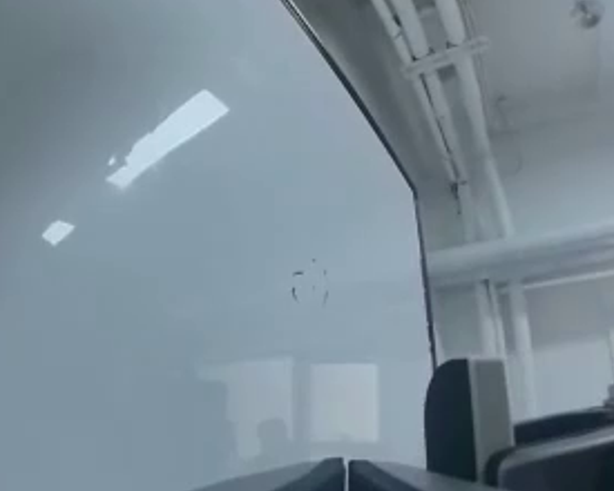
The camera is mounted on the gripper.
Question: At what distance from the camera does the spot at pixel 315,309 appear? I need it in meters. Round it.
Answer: ~0.3 m.

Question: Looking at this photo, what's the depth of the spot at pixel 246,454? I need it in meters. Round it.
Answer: ~0.2 m.

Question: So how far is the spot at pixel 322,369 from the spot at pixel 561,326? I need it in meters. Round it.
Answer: ~2.2 m.

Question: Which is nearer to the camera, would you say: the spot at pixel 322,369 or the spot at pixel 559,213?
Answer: The spot at pixel 322,369.

